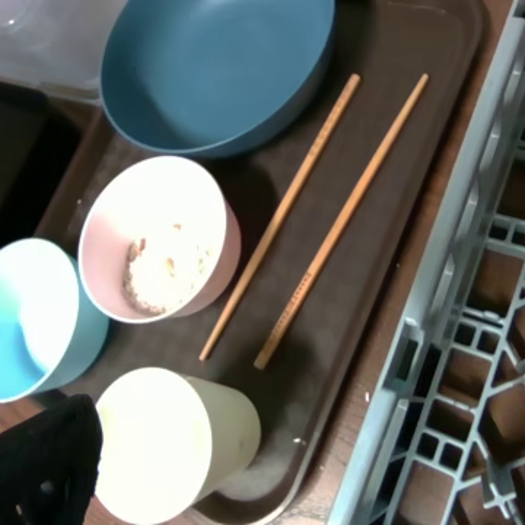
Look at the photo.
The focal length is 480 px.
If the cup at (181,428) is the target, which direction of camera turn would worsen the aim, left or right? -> right
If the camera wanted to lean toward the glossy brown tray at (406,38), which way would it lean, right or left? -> right
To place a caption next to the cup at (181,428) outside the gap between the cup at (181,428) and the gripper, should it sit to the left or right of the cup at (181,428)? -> left
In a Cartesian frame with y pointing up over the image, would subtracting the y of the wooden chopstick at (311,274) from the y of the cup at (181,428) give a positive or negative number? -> negative
